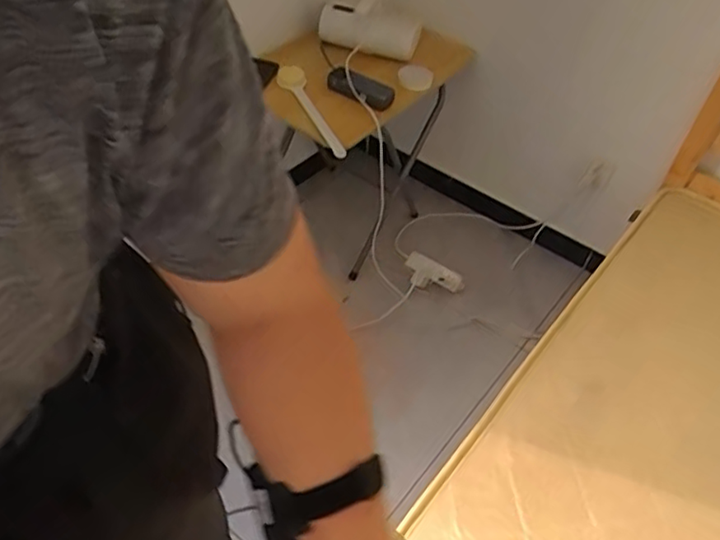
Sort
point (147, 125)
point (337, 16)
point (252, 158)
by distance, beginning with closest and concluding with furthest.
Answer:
point (147, 125) → point (252, 158) → point (337, 16)

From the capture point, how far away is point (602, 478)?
94.8cm

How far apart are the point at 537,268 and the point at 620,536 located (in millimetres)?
915

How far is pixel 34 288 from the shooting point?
273 millimetres

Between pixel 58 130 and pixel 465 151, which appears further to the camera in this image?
pixel 465 151

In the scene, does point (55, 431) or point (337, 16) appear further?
point (337, 16)

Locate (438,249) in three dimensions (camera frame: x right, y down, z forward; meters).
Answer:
(0.209, -0.056, 1.667)

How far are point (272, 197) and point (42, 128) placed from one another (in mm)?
135

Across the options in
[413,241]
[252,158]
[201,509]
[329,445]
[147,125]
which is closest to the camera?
[147,125]

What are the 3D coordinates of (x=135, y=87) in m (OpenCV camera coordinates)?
(-0.088, -0.072, 0.247)

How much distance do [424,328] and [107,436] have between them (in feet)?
4.410

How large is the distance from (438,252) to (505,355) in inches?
12.48

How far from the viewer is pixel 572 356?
1273mm

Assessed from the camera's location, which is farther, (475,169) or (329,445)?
(475,169)

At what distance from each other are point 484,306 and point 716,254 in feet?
1.782

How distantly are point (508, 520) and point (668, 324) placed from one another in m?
0.577

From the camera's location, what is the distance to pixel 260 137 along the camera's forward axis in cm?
32.4

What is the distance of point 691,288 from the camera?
122.9 centimetres

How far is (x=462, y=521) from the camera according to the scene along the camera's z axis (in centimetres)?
89.6

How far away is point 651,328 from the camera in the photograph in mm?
1257

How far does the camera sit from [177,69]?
25.7 centimetres

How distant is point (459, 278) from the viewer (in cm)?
165.1

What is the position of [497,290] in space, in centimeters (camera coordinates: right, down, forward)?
(36.0, 5.5, 163.7)
